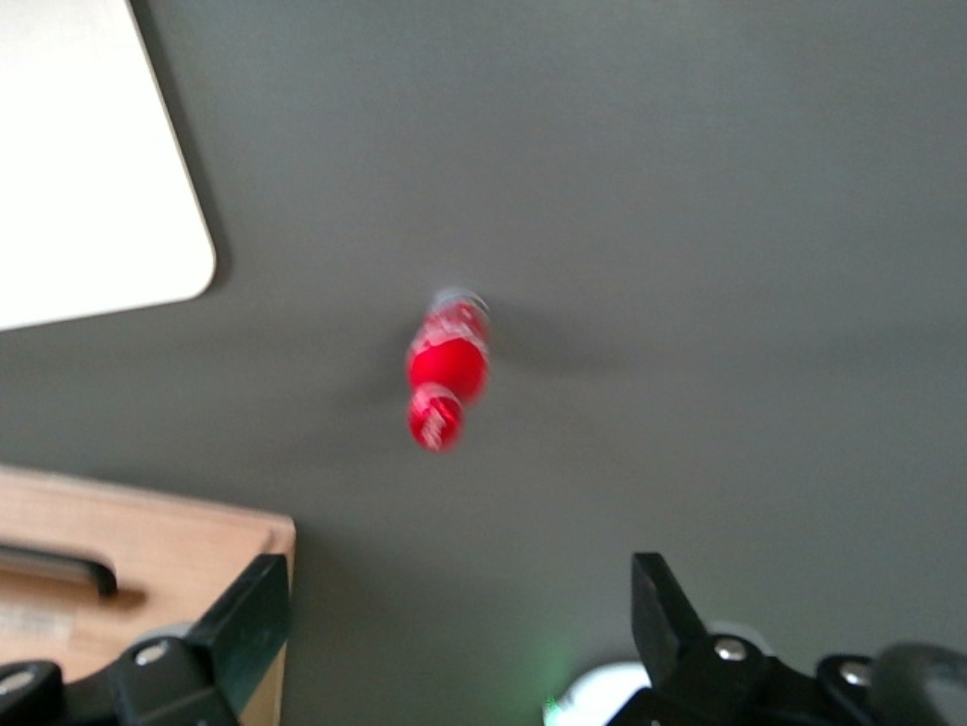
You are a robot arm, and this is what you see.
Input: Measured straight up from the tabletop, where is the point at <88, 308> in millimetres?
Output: 0 mm
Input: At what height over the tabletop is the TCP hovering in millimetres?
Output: 325 mm
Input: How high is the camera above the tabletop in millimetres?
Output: 450 mm
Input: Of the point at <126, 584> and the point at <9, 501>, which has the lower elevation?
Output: the point at <9, 501>
